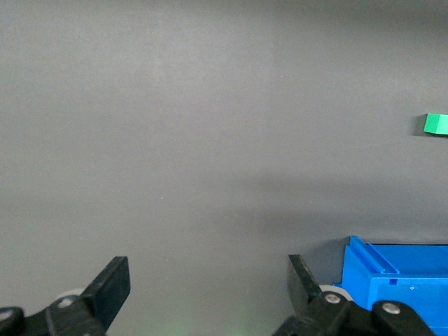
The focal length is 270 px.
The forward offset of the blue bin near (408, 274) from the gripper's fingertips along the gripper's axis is 272 millimeters.
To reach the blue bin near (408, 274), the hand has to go right.
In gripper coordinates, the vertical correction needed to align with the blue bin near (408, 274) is 135 millimeters down.
